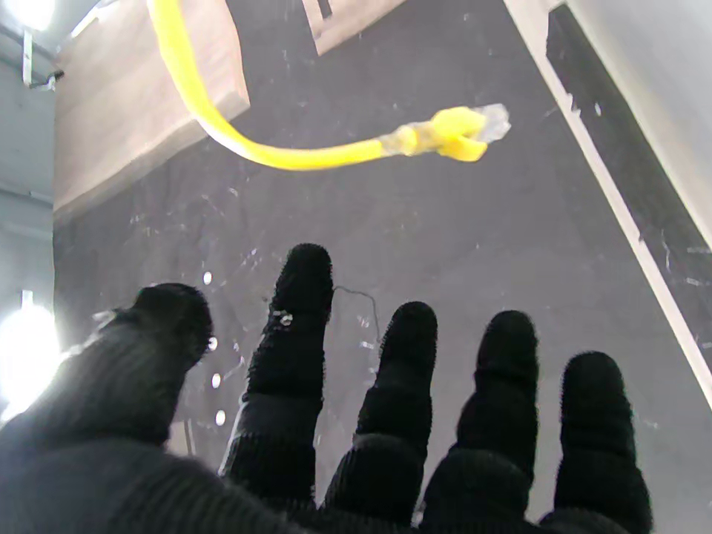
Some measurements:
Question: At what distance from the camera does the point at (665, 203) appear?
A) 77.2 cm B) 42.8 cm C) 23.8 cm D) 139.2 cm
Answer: B

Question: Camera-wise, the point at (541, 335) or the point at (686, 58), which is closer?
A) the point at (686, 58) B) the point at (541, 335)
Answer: A

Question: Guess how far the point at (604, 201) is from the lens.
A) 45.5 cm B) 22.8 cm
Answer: A

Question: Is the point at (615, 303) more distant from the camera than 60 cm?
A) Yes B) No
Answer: B

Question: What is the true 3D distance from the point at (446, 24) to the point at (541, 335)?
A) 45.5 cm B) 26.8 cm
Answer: A

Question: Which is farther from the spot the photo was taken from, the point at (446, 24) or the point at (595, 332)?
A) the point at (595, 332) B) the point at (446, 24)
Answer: B

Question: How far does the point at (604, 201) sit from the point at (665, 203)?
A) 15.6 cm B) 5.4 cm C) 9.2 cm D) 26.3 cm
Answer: B

